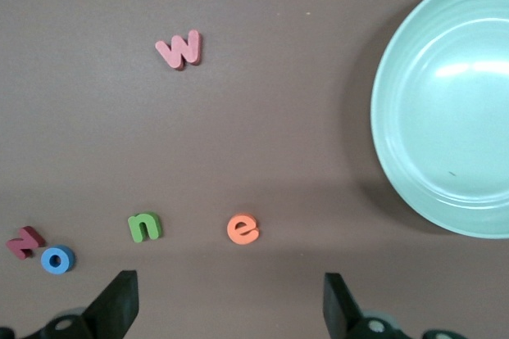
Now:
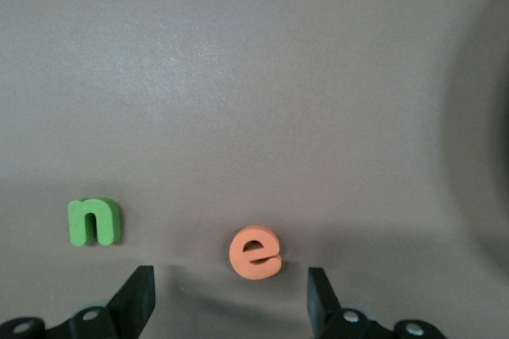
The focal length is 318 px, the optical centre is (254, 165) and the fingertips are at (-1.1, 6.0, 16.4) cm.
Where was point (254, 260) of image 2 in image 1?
[242, 233]
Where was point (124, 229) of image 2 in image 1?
[163, 228]
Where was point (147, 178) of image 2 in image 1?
[171, 196]
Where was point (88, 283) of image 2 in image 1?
[149, 263]
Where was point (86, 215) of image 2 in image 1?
[140, 224]
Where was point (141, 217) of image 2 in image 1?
[172, 219]
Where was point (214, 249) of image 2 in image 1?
[218, 230]
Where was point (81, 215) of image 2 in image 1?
[137, 224]
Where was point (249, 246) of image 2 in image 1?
[238, 225]
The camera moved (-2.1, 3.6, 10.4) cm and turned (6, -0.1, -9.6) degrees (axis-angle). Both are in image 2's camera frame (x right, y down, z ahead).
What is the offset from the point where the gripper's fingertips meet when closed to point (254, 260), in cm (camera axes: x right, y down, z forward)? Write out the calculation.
Match in image 1: (242, 233)
Lens distortion: small
Corrected for the turn = (242, 233) rotated by (-6, 0.1, 9.6) degrees = (228, 266)
Parallax in x = 228 − 254 = -26 px
Pixels from centre = 228 − 254 = -26 px
Depth = (focal length × move right − pixels from centre × move ahead) ÷ parallax = (318 × (-2.1) − (-26) × 10.4) ÷ (-26) = (-667.8 − (-270.4)) ÷ (-26) = -397.4 ÷ (-26) = 15.3 cm
Right of the camera = (x − centre x) × depth ÷ focal length = (254 − 254) × 15.3 ÷ 318 = 0.0 cm
Down from the camera = (y − centre y) × depth ÷ focal length = (260 − 165) × 15.3 ÷ 318 = 4.6 cm
Offset = (right, down, depth) − fingertips = (0.0, 4.6, 15.3) − (-1.1, 6.0, 16.4) = (1.1, -1.4, -1.1) cm
If I closed now, would that point be between the fingertips? maybe
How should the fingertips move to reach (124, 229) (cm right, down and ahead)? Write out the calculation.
Match in image 1: (163, 228)
Lens distortion: small
Corrected for the turn = (163, 228) rotated by (-6, 0.1, 9.6) degrees = (149, 247)
Parallax in x = 149 − 124 = 25 px
Pixels from centre = 149 − 254 = -105 px
Depth = (focal length × move right − pixels from centre × move ahead) ÷ parallax = (318 × (-2.1) − (-105) × 10.4) ÷ 25 = (-667.8 − (-1092)) ÷ 25 = 424.2 ÷ 25 = 17.0 cm
Right of the camera = (x − centre x) × depth ÷ focal length = (124 − 254) × 17.0 ÷ 318 = -6.9 cm
Down from the camera = (y − centre y) × depth ÷ focal length = (229 − 165) × 17.0 ÷ 318 = 3.4 cm
Offset = (right, down, depth) − fingertips = (-6.9, 3.4, 17.0) − (-1.1, 6.0, 16.4) = (-5.8, -2.6, 0.6) cm
If I closed now, would that point be between the fingertips? no
